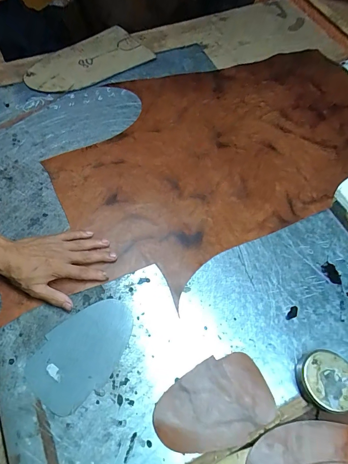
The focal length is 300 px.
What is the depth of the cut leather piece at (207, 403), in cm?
41.1
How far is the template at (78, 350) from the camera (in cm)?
43.5
